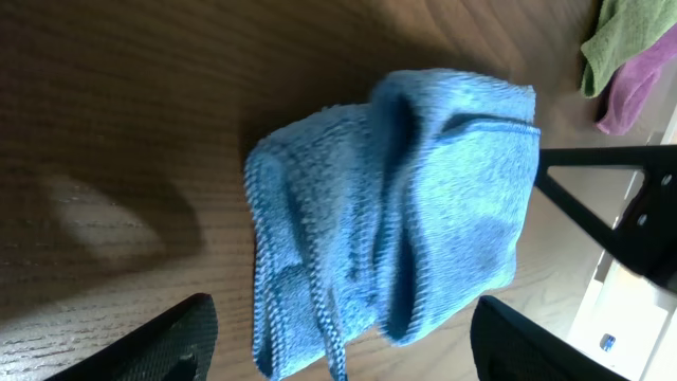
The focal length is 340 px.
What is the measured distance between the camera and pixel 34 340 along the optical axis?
0.288ft

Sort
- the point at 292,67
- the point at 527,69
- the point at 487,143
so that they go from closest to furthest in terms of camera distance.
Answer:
the point at 292,67, the point at 487,143, the point at 527,69

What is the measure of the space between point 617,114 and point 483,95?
357 millimetres

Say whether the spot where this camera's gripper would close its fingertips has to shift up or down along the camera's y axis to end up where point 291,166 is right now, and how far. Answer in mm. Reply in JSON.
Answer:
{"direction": "up", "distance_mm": 41}

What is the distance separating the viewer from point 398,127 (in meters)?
0.123

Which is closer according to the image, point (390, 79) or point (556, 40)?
point (390, 79)

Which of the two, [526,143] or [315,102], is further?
[526,143]

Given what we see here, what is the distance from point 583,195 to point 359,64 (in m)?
0.455

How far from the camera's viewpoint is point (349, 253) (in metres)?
0.121

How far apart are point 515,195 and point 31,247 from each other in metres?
0.191

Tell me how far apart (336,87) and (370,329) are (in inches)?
5.38

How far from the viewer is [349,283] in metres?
0.126

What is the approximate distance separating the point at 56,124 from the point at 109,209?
0.078 ft

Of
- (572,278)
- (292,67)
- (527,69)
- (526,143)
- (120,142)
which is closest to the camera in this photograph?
(120,142)

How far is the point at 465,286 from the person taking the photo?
158mm

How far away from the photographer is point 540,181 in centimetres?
19.7

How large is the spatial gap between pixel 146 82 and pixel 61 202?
0.036m

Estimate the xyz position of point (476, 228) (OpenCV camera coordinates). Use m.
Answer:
(0.063, 0.017, 0.159)

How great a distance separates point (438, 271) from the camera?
0.141m

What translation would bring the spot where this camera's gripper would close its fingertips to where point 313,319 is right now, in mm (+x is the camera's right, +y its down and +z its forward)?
(-9, 14, 33)

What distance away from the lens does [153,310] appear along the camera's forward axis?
10.7cm

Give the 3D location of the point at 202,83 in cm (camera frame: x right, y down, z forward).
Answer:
(-3.9, -3.0, 9.6)

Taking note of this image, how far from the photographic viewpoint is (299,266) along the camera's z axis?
124 mm

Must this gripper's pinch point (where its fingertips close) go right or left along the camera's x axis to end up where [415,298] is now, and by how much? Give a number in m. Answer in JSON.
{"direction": "right", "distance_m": 0.030}

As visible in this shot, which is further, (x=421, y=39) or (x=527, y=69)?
(x=527, y=69)

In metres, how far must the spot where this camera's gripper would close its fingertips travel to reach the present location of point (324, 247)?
0.022

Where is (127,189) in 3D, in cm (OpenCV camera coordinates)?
(-5.7, 0.0, 9.1)
